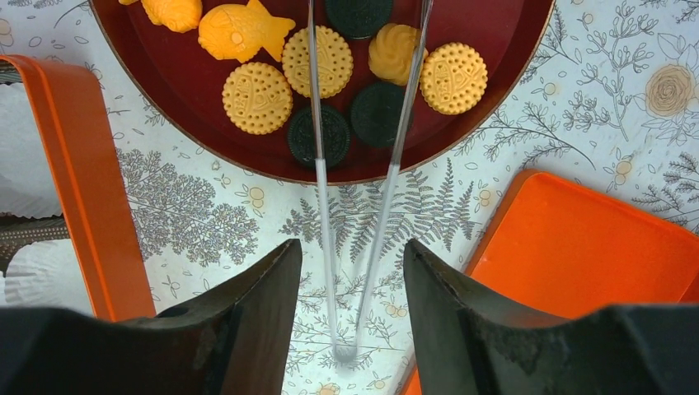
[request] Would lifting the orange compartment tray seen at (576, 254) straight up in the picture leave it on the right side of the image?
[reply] Yes
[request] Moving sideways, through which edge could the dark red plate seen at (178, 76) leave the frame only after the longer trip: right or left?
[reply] Right
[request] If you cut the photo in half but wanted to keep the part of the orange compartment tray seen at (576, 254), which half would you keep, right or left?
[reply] Right
